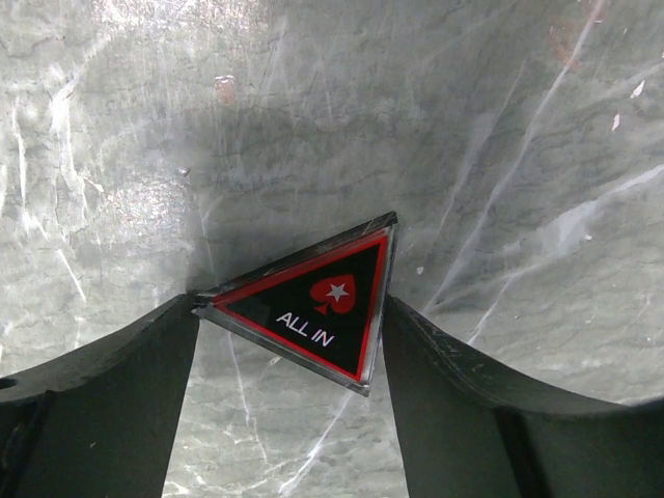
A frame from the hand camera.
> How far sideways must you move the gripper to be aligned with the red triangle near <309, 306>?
0.7 cm to the right
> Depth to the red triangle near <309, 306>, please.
About 14.3 cm
